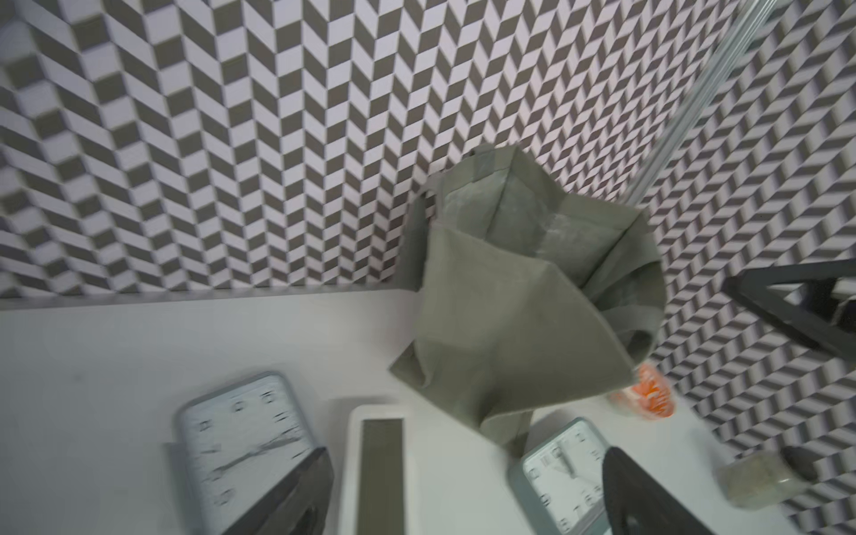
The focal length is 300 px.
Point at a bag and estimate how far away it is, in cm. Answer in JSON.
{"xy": [533, 264], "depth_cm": 26.1}
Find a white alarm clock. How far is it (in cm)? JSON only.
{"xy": [248, 439], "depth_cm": 30.3}
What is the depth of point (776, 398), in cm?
52.5
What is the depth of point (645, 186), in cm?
69.1
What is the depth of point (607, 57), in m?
0.499
